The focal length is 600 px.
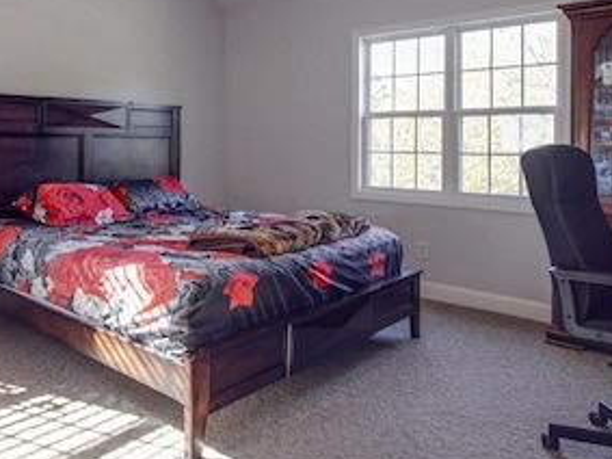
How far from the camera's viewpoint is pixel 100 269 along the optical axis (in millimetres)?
2626

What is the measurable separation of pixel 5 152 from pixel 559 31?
12.2ft

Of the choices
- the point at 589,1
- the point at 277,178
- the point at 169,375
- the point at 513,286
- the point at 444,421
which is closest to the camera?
the point at 169,375

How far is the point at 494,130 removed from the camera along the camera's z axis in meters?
4.63

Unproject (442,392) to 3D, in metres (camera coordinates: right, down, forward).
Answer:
(0.58, 0.73, 3.20)

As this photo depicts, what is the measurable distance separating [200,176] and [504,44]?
2674mm

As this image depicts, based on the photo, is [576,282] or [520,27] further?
[520,27]

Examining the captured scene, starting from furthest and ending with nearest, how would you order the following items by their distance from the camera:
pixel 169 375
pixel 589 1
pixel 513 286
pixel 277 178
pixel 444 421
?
1. pixel 277 178
2. pixel 513 286
3. pixel 589 1
4. pixel 444 421
5. pixel 169 375

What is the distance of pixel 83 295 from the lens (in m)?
2.68

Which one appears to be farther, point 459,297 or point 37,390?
point 459,297

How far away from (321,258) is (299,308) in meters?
0.30

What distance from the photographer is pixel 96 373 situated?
301 centimetres

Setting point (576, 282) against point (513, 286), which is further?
point (513, 286)

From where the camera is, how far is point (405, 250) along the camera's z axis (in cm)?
496

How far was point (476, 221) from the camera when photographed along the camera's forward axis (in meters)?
4.67

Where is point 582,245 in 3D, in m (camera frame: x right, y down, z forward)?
(1.00, 0.03, 2.65)

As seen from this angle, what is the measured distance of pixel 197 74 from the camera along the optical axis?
5387 mm

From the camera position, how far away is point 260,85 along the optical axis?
5454 mm

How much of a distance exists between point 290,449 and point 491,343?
1.83 m

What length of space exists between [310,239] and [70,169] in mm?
1969

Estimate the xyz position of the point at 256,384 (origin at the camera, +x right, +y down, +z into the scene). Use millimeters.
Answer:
(-231, 620, 2591)

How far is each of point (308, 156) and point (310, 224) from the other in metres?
2.03

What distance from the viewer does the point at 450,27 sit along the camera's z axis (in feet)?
15.1
